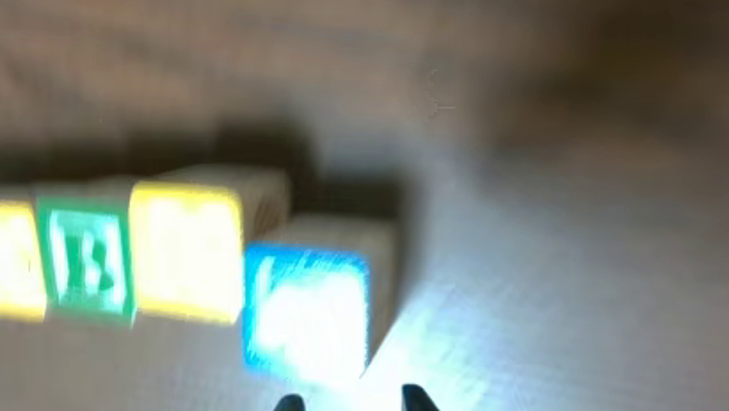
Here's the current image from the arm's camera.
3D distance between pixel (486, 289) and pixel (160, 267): 8.3 cm
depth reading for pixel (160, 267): 14.0 cm
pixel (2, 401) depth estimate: 21.0 cm
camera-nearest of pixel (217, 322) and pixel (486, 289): pixel (486, 289)
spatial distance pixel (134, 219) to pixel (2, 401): 12.9 cm
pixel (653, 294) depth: 14.0 cm
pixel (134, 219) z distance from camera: 14.0 cm
